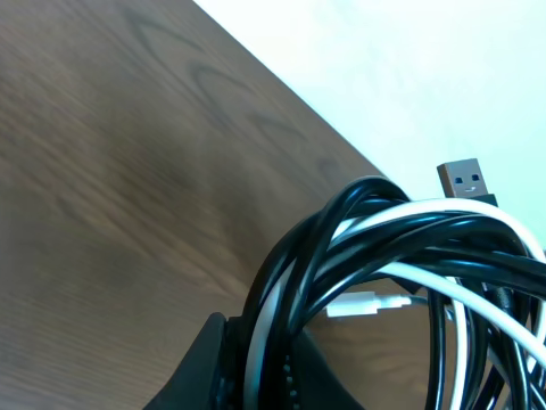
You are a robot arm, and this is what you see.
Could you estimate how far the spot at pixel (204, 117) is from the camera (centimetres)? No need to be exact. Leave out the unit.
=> 46
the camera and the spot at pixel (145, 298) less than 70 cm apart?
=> Yes
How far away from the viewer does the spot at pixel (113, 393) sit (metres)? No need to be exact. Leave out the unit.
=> 0.31
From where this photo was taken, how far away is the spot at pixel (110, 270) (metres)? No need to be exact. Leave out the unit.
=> 0.33
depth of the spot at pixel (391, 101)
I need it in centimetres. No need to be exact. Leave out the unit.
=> 58
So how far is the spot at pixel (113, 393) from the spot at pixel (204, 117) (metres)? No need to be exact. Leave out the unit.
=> 0.31
